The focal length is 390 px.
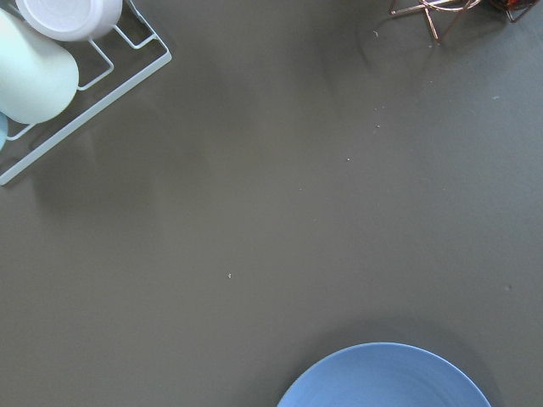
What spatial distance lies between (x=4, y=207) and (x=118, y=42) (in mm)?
211

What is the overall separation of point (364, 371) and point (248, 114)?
0.28m

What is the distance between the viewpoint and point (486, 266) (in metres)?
0.40

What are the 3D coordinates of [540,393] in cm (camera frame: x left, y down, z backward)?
(-26.3, 18.4, -38.3)

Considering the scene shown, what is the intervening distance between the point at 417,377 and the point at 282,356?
13.0 centimetres

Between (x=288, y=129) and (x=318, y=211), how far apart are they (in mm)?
93

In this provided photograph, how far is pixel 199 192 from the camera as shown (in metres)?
0.41

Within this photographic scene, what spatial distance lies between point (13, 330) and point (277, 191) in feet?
0.98

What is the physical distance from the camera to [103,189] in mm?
410

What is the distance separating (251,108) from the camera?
0.42 meters

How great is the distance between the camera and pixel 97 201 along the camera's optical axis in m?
0.41

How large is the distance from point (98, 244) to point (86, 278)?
0.04 m

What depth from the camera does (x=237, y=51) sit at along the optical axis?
1.414 ft

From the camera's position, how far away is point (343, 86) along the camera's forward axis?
426 mm

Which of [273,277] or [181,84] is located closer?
[273,277]

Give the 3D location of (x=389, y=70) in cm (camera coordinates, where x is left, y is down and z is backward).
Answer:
(-12.8, -14.7, -42.9)

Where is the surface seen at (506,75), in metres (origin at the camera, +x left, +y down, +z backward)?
(-0.255, -0.143, -0.429)

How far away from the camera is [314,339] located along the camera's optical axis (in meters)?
0.39

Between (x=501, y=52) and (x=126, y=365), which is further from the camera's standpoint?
(x=501, y=52)

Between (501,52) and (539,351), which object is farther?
(501,52)

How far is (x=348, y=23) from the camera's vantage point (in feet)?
1.43
